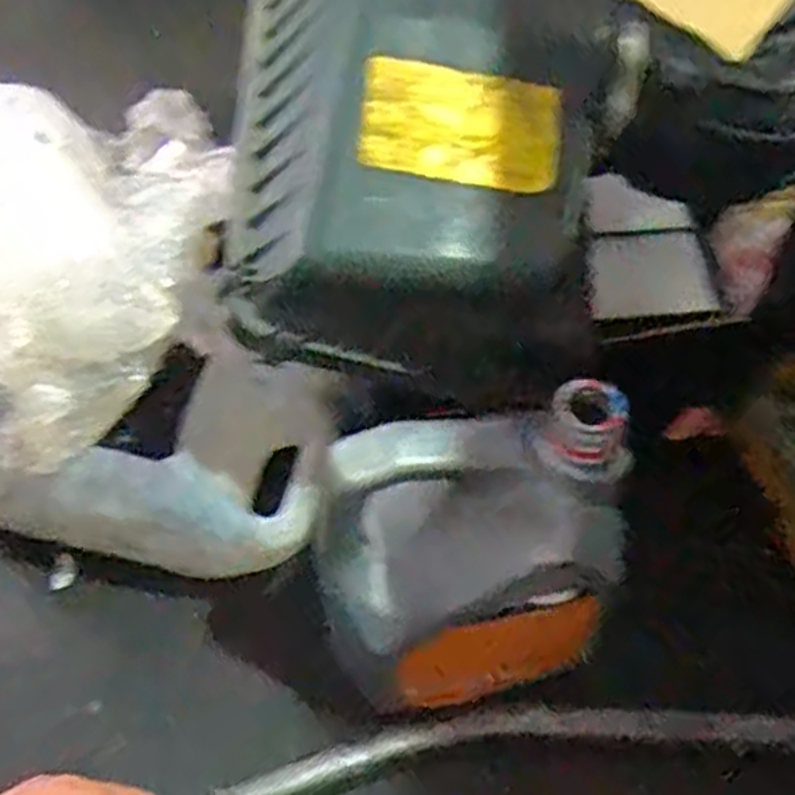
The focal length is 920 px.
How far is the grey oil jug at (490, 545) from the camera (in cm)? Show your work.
Endpoints: (471, 417), (471, 703)
Physical size ≈ 18.2 cm
Size in the image = 703 - 417 = 286 px
Distance from the camera = focal length · physical size / size in the image = 920 · 18.2 / 286 = 58.5 cm
